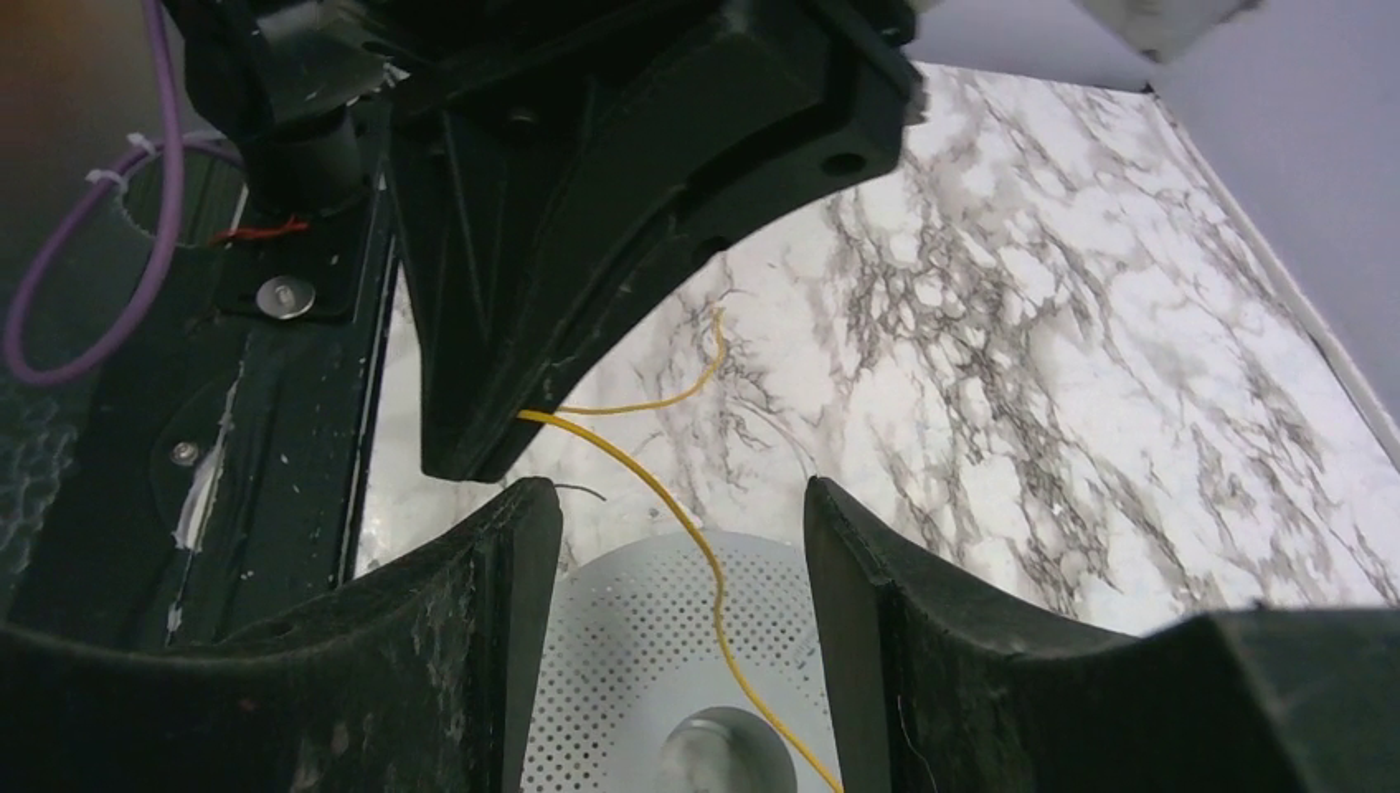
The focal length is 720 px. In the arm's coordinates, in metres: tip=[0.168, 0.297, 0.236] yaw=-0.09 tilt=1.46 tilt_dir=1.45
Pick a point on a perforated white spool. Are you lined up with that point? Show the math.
Perforated white spool: at (634, 673)
Going straight down, the gripper lands at: (601, 669)
Gap right in the picture ≈ 0.013 m
Gap up in the picture ≈ -0.001 m
Picture right, in the arm's axes = (cos(yaw), sin(yaw)) = (cos(-0.09), sin(-0.09)) = (0.996, -0.090)
Picture up, in the arm's axes = (-sin(yaw), cos(yaw)) = (0.090, 0.996)
Move = gap right · picture right + gap up · picture up = 0.013 · (0.996, -0.090) + (-0.001) · (0.090, 0.996) = (0.013, -0.002) m
Goal = tip + move = (0.168, 0.297) + (0.013, -0.002) = (0.181, 0.295) m
Distance to move = √(0.013² + (-0.002)²) = 0.013 m
Lined up (within 0.02 m)? 0.013 < 0.02, so yes
